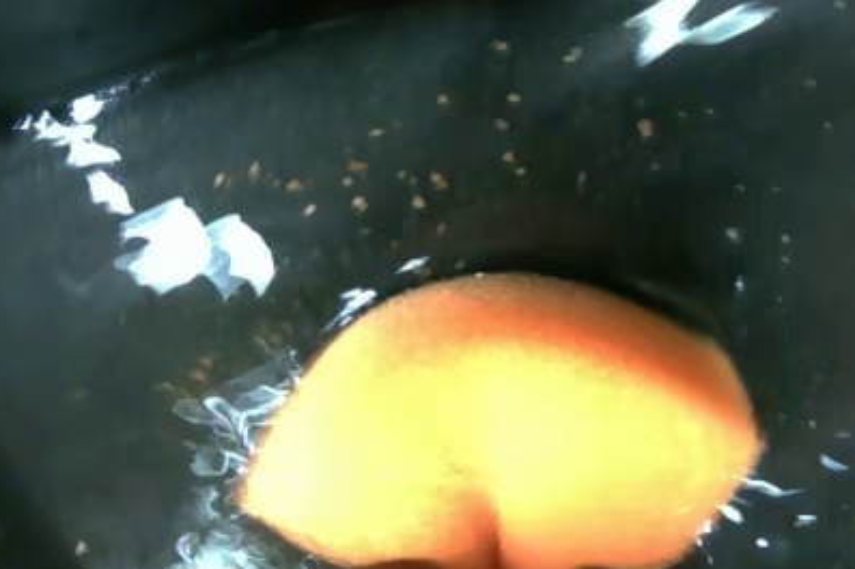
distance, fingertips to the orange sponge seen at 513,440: 2.1 cm.
